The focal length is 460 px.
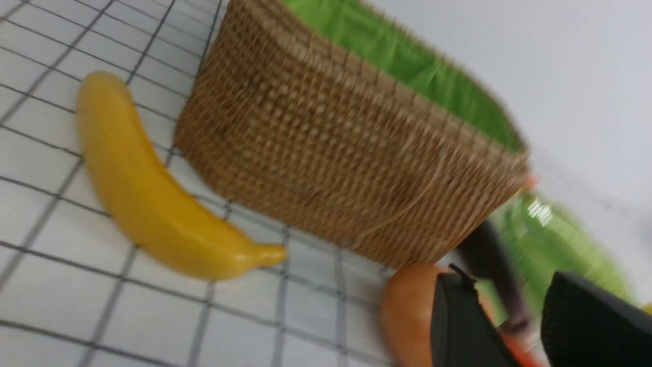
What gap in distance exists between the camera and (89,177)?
0.888ft

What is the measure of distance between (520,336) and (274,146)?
28.1 cm

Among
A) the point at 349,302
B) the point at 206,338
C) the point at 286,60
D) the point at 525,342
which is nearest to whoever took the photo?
the point at 206,338

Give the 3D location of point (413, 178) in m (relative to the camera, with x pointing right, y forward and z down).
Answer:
(0.059, 0.323, -0.008)

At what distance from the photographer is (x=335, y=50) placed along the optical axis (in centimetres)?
27.2

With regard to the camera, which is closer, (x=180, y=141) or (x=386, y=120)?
(x=386, y=120)

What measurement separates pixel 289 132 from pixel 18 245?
0.512 feet

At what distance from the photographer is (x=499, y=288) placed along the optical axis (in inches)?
16.79

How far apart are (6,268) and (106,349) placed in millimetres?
57

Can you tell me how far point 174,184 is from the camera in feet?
0.844

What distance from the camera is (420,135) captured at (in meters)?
0.303

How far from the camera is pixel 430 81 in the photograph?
0.445 meters

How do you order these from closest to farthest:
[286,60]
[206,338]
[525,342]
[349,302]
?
[206,338], [286,60], [349,302], [525,342]

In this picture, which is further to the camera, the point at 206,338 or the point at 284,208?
the point at 284,208

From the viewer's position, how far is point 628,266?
0.763m

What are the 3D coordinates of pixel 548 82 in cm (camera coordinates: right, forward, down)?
(41.1, 86.6, -19.9)

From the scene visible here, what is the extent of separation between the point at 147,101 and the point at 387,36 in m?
0.217

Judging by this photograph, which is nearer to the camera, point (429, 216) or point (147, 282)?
point (147, 282)

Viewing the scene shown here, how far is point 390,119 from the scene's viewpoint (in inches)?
11.58

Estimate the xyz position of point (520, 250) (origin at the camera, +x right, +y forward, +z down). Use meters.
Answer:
(0.229, 0.554, 0.074)

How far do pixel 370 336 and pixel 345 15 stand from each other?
27.2 centimetres

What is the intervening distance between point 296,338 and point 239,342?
3.9 centimetres

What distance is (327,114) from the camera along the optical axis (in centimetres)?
28.9
